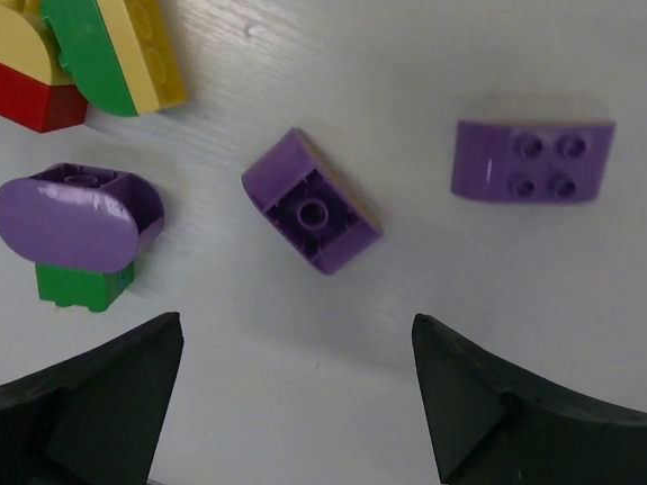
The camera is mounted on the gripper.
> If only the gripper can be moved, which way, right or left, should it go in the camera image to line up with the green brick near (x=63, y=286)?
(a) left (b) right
a
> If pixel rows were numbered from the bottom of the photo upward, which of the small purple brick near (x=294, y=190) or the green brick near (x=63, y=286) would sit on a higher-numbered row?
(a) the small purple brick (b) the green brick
a
